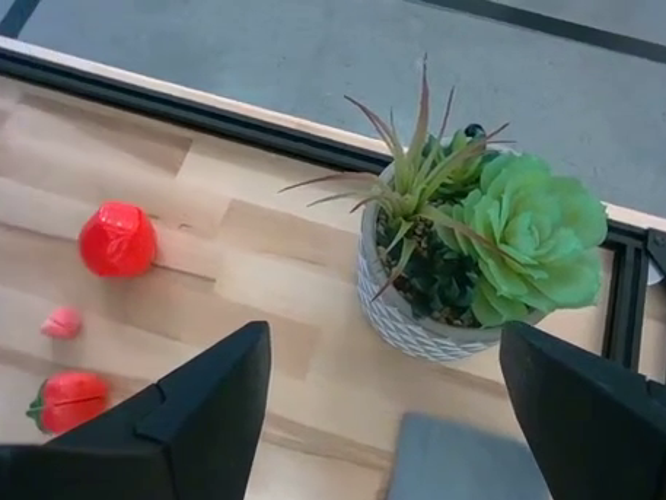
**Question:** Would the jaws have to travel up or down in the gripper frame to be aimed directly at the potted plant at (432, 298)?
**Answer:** Down.

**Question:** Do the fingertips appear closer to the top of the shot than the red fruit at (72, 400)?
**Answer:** Yes.

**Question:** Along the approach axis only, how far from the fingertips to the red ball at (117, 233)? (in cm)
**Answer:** 24.2 cm.

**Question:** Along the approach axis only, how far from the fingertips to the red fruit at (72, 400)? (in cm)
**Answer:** 18.0 cm.

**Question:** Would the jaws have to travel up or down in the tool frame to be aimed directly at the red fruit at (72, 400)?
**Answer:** Down.

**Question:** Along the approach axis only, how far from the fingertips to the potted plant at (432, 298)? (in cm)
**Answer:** 14.1 cm.

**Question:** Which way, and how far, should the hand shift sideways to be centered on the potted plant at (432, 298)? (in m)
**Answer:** 0.033 m to the right.

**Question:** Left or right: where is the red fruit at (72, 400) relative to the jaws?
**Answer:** Left.

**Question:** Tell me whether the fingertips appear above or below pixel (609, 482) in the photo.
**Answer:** Above.

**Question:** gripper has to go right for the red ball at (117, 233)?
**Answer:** No.

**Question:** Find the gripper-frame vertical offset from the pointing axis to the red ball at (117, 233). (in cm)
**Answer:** 5.1 cm down.

